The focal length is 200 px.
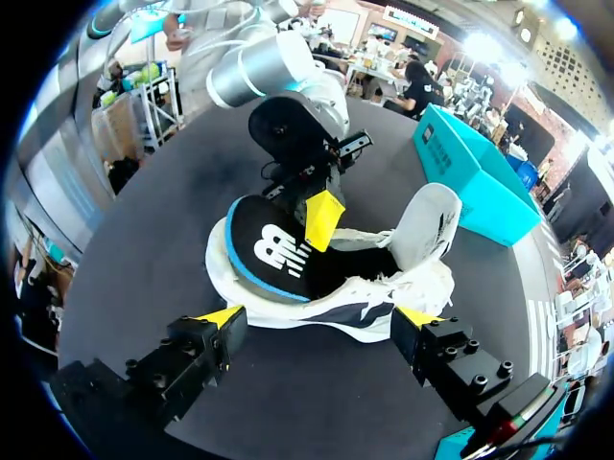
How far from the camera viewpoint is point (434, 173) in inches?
15.78

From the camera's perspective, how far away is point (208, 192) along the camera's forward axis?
0.289 metres

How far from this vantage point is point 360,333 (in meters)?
0.201

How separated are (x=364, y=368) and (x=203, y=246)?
25.3 centimetres

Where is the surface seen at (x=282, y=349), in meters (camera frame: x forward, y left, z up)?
(0.194, 0.042, -0.125)

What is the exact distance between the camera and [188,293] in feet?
0.658

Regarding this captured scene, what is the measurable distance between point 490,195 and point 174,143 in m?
0.687

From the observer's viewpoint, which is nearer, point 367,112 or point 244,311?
point 244,311

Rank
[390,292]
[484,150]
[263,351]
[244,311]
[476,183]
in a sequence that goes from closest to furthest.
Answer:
[244,311] → [390,292] → [263,351] → [476,183] → [484,150]

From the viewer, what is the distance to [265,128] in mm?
174

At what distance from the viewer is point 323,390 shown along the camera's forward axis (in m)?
0.174

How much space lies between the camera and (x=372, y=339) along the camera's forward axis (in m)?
0.205

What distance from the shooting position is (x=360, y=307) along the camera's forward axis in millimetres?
160

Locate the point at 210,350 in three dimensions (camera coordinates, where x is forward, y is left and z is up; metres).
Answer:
(0.061, 0.043, -0.045)

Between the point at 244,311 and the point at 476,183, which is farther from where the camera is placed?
the point at 476,183

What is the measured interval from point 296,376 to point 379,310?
0.114 meters

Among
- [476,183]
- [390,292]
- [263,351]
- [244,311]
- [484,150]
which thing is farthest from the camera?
[484,150]

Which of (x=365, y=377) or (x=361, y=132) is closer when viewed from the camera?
(x=361, y=132)

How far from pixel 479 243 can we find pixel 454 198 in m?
0.368

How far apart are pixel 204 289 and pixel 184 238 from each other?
0.085 metres

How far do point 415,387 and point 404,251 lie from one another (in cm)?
19.3

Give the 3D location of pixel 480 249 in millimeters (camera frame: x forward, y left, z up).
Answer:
(345, -353, -31)

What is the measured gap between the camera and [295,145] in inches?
7.40
